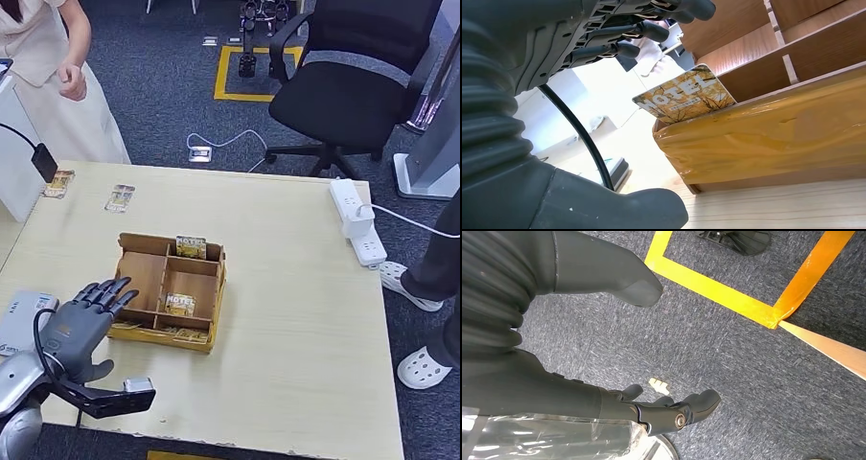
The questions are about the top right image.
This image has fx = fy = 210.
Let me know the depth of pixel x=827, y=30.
Around 4.9 in.
